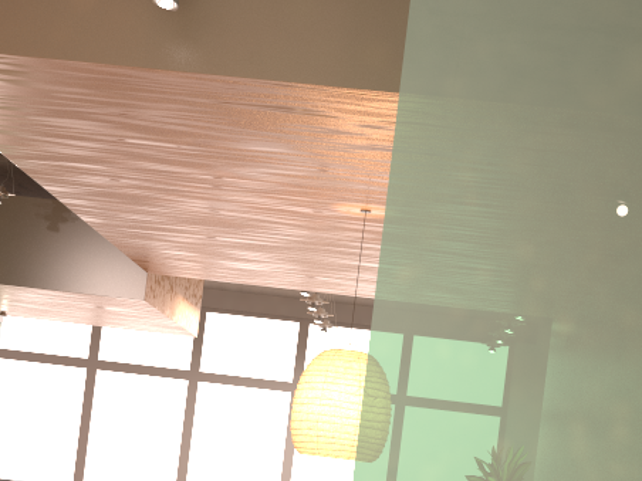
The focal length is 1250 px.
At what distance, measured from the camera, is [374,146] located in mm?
4256

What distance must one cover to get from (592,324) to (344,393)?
2574mm

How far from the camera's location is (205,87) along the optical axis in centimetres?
382

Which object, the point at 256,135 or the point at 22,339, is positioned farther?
the point at 22,339

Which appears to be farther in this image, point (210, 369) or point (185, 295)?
point (210, 369)

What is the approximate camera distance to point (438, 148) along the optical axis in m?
2.53

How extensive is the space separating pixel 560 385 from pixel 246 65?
162 centimetres

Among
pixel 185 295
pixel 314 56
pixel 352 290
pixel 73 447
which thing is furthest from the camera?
pixel 73 447

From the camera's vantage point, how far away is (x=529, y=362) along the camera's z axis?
2.45 m

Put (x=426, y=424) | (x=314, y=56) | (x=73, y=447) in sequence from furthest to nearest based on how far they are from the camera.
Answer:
(x=73, y=447) > (x=314, y=56) > (x=426, y=424)

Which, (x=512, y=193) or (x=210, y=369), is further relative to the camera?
(x=210, y=369)

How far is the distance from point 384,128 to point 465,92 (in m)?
1.48

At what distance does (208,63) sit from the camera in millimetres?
3695

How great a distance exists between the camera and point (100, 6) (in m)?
3.74

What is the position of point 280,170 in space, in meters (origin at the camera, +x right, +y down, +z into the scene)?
(-0.15, -0.25, 4.76)

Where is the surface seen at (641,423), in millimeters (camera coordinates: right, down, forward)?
(620, 353, 2413)

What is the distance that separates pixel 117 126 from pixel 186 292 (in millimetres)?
5047

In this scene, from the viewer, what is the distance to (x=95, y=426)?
12206mm

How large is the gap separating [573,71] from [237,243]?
13.2 ft

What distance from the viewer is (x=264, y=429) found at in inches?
477

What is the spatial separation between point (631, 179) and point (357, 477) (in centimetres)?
79

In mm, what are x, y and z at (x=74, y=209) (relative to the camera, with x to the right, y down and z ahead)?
(-1171, -143, 6046)

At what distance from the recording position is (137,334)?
12.3 metres
